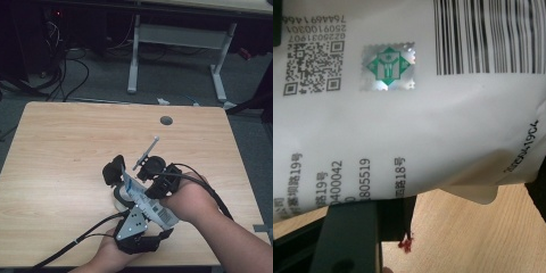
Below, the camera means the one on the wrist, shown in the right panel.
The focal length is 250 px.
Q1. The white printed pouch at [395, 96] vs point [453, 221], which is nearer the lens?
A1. the white printed pouch at [395, 96]

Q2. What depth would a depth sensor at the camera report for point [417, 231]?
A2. 0.181 metres

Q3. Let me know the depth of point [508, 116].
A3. 0.057 metres

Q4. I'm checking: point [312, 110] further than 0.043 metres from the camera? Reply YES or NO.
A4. YES

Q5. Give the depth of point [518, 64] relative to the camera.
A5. 0.056 metres

